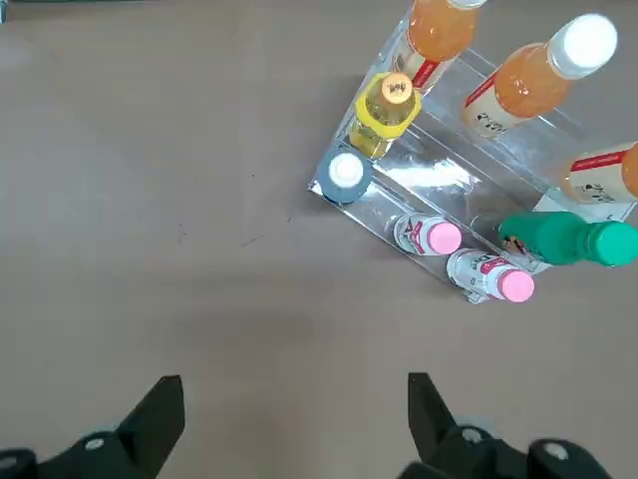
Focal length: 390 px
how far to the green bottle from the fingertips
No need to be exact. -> Close to 40 cm.
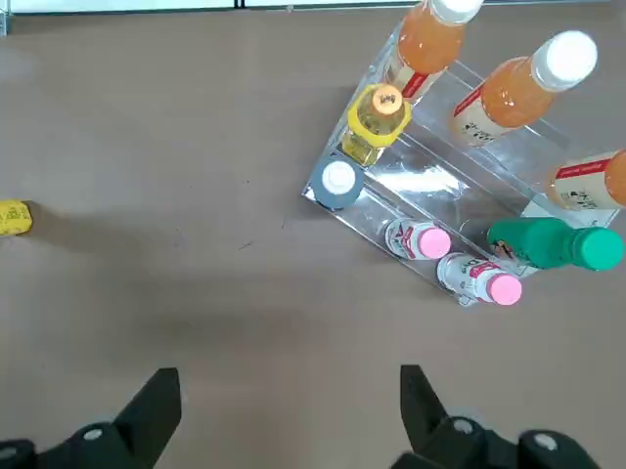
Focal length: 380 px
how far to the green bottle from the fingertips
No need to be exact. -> Close to 40 cm.
